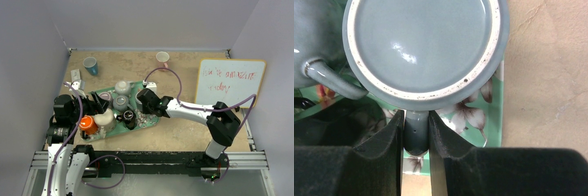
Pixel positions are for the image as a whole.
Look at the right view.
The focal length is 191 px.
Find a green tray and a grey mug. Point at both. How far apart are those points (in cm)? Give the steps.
Green tray: at (492, 109), depth ~ 19.7 cm
Grey mug: at (424, 38), depth ~ 11.3 cm
Offset in the image plane ~ 8.8 cm
Depth offset = 19.7 - 11.3 = 8.4 cm
Total distance = sqrt(offset in the image plane**2 + depth offset**2) = sqrt(8.8**2 + 8.4**2) = 12.2 cm
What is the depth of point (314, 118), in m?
0.16
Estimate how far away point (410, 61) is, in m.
0.11
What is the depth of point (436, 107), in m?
0.11
